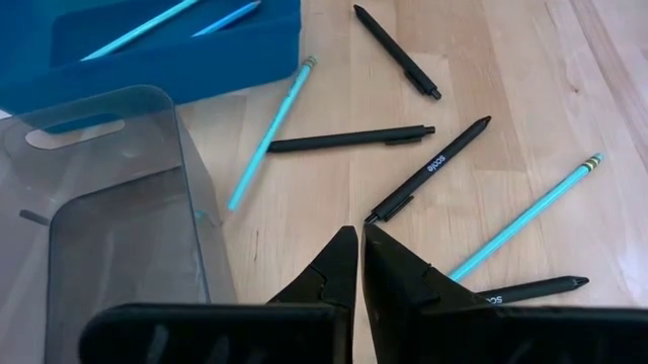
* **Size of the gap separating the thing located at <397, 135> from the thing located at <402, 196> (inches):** 0.7 inches
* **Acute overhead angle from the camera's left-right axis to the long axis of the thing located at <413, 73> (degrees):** 62°
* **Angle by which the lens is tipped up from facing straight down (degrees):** 27°
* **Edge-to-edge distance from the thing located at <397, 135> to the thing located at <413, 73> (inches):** 1.3 inches
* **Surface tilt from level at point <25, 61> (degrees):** 88°
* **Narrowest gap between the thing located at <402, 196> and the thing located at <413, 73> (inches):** 1.5 inches
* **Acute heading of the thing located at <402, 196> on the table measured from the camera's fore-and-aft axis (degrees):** 52°
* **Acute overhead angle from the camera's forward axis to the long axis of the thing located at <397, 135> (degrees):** 88°
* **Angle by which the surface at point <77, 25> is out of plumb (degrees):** 90°
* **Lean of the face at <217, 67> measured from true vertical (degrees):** 3°
